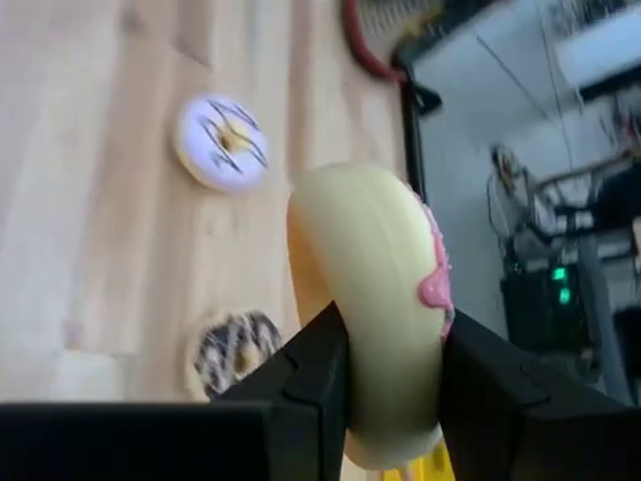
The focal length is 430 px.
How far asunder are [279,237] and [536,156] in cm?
386.6

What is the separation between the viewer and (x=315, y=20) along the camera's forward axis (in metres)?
0.561

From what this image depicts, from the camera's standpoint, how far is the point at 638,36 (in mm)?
3405

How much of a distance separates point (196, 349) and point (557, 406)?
0.967ft

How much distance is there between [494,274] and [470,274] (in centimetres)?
36.3

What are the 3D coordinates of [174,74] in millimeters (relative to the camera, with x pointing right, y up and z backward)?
(-128, 146, -387)

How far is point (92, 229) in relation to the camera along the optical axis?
30.9cm

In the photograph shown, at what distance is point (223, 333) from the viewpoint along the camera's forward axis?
0.328m

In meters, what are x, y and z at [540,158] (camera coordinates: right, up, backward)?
(1.941, 0.725, -3.687)

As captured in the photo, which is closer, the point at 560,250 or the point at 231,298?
the point at 231,298

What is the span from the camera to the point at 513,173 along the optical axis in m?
3.366

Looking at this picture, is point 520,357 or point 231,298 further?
point 231,298

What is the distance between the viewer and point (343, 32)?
60.1 cm

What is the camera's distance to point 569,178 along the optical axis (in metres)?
3.440

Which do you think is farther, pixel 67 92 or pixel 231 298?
pixel 231 298

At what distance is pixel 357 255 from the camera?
87 mm

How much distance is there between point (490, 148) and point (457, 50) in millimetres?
806

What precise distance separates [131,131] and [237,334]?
0.584 feet

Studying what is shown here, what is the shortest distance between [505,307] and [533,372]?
3122 millimetres

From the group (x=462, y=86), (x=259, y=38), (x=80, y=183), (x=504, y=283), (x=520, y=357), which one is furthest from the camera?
(x=462, y=86)

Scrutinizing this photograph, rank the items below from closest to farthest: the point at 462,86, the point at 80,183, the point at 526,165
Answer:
1. the point at 80,183
2. the point at 462,86
3. the point at 526,165

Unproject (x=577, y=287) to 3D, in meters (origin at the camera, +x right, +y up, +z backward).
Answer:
(1.642, -0.303, -2.641)

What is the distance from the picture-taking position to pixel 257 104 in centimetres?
45.1
